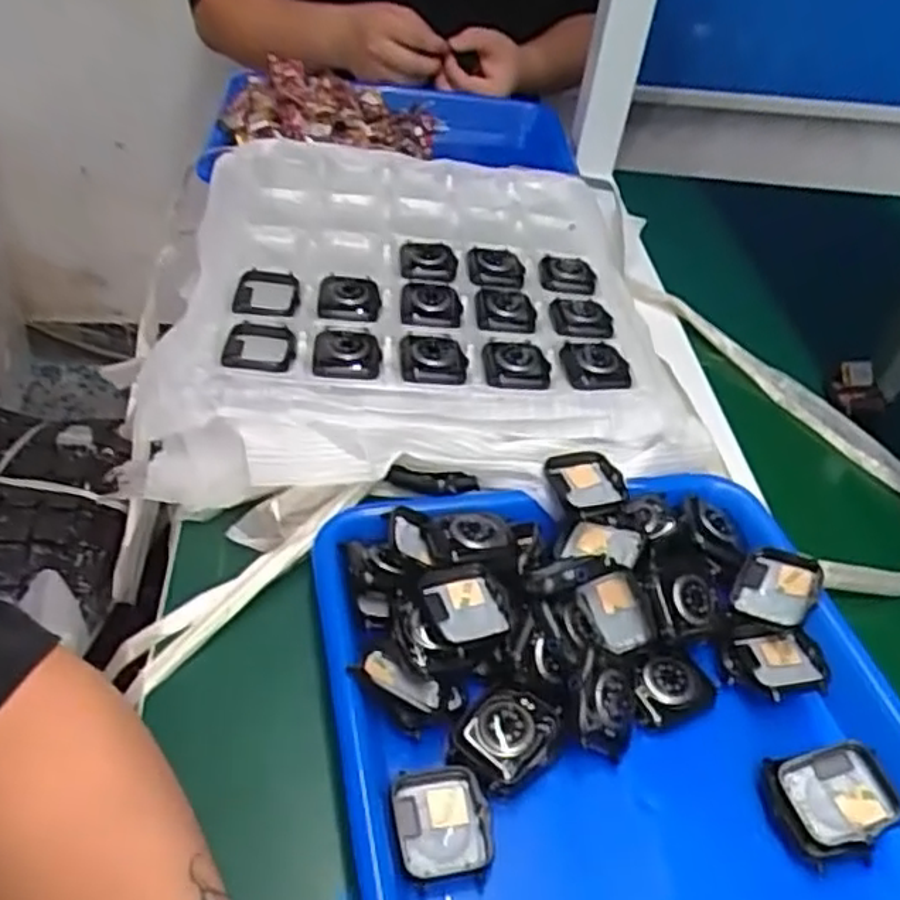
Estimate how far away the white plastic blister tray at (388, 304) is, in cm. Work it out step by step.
Opposite edges: (123, 475), (714, 448)
Real span: about 40.8 cm
Span in pixels = sqrt((714 - 123)^2 + (475 - 448)^2) = 592 px
Focal length: about 840 px
Distance from the camera = focal length * real span / span in pixels = 840 * 40.8 / 592 = 57.9 cm
